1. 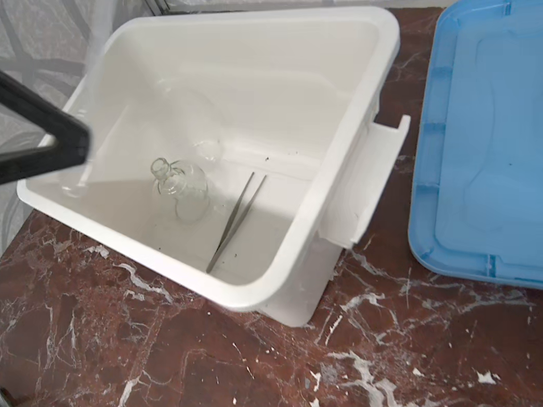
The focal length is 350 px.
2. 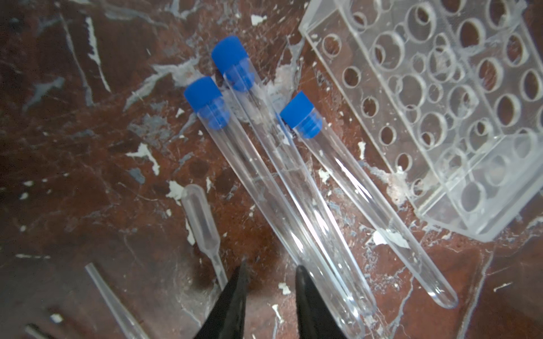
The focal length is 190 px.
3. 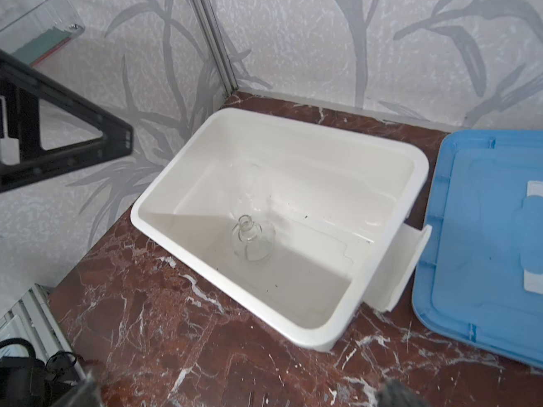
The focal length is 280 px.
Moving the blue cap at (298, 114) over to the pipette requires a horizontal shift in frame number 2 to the left.
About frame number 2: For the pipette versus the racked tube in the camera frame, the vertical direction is down.
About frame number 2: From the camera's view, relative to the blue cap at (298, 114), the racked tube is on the left.
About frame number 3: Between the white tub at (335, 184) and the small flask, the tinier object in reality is the small flask.
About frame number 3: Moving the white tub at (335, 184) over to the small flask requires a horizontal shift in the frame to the left.
